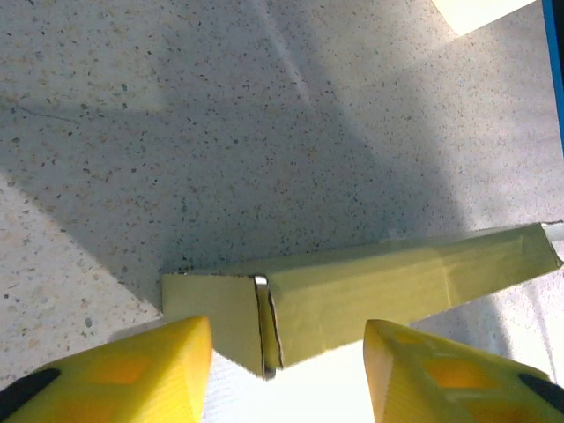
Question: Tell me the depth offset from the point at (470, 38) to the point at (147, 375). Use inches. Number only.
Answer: -15

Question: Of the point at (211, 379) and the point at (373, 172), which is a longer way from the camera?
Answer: point at (373, 172)

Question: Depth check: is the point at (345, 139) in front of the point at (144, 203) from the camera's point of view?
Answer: no

